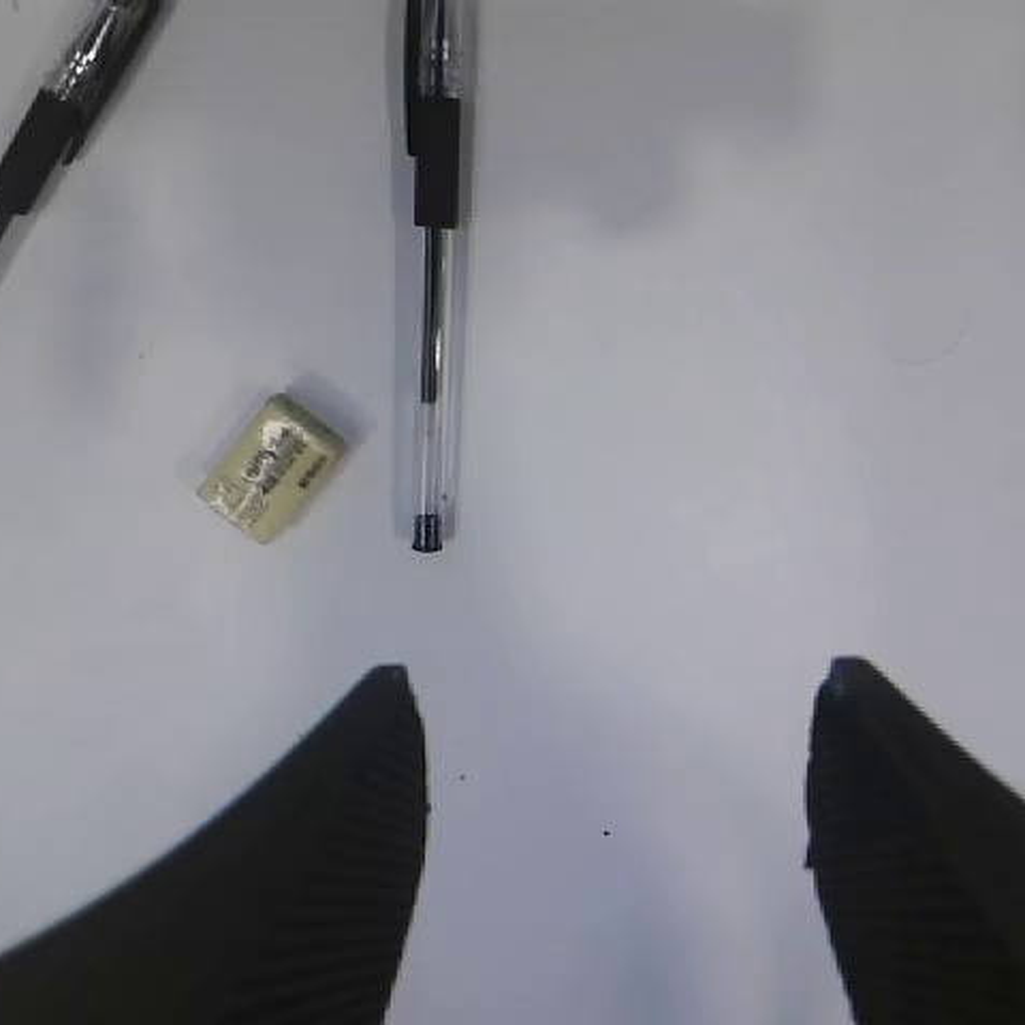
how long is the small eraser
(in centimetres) 3.4 cm.
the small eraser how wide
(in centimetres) 2.3 cm.
